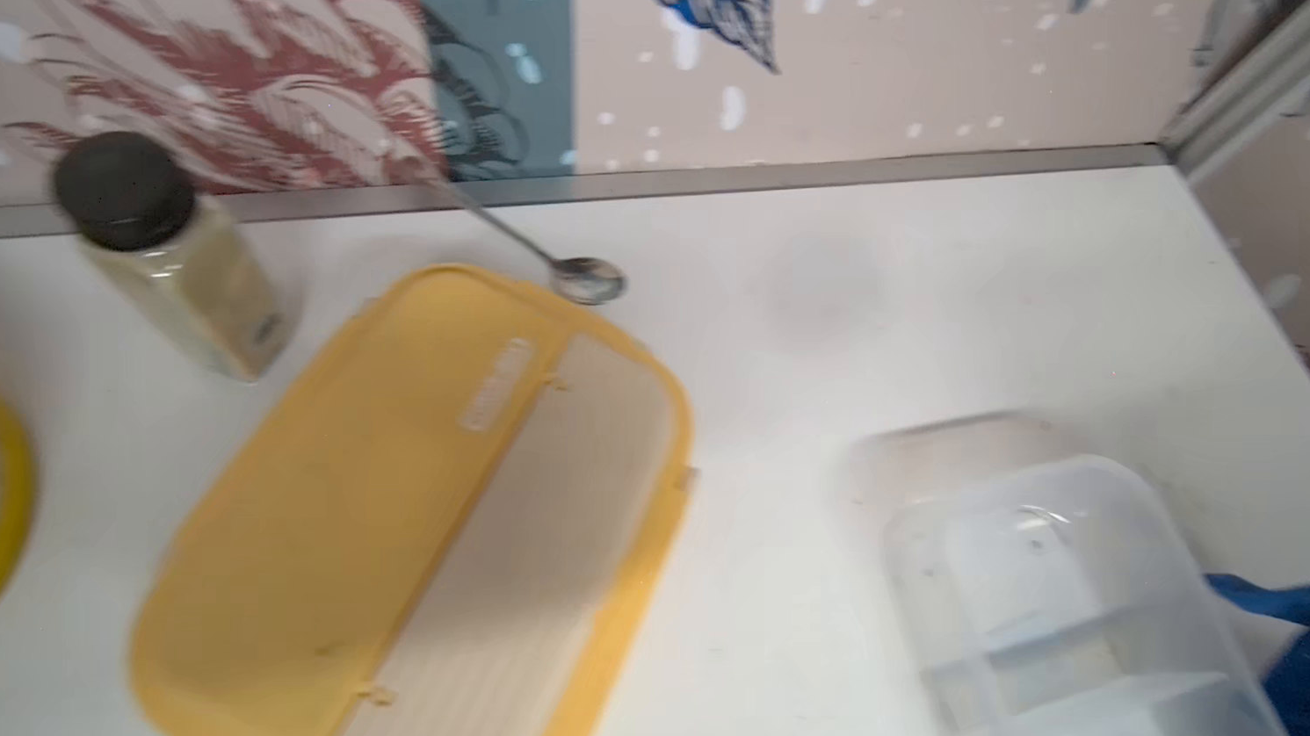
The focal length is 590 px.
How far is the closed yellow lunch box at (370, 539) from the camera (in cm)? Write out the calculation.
True span ≈ 15.8 cm
Edge pixels: (223, 471), (627, 658)
Span in the image = √((627 − 223)² + (658 − 471)²) = 445 px
Distance = focal length × true span ÷ span in the image = 590 × 15.8 ÷ 445 = 20.9 cm
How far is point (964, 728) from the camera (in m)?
0.305
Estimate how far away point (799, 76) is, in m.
0.419
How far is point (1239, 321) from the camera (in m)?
0.457
